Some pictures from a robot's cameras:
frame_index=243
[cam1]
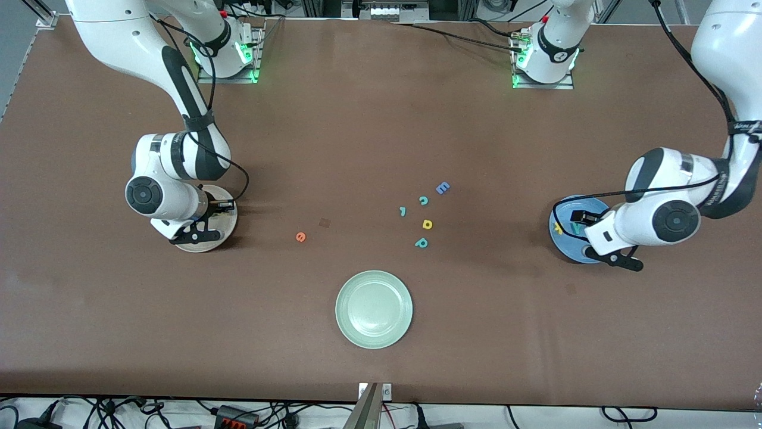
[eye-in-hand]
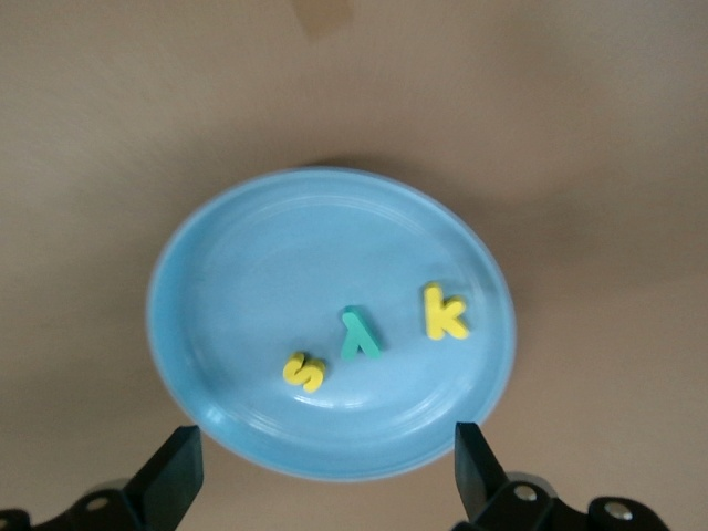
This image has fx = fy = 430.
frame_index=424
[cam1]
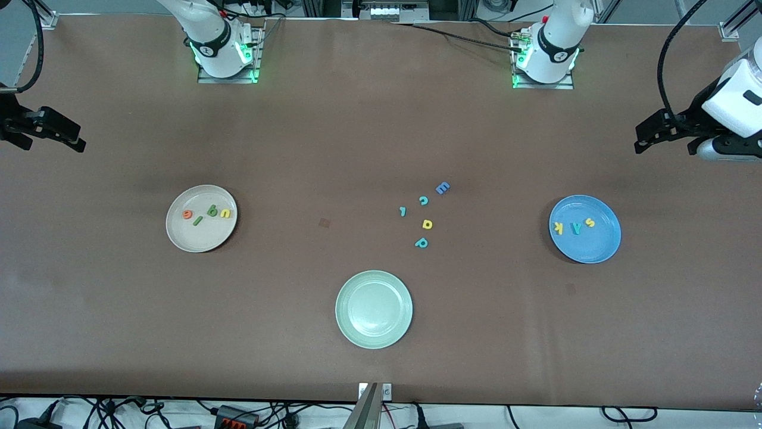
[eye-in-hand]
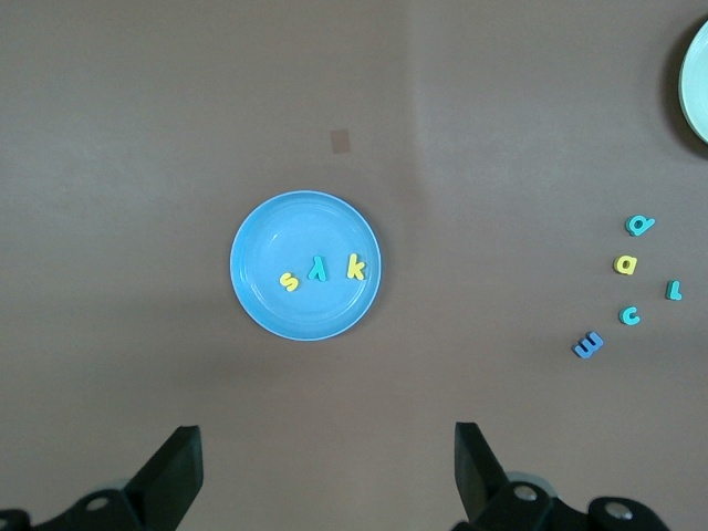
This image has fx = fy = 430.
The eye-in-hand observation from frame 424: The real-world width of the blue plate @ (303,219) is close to 19.8 centimeters.
